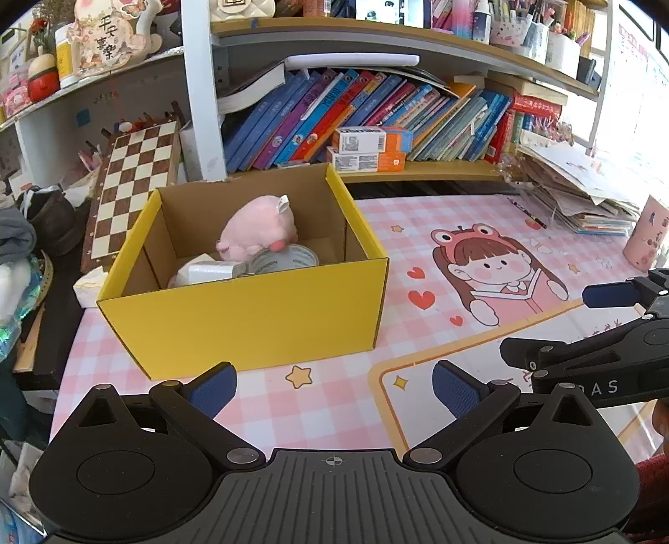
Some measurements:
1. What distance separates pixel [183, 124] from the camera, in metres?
0.523
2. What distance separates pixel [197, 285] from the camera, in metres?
0.210
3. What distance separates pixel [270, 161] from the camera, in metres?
0.551
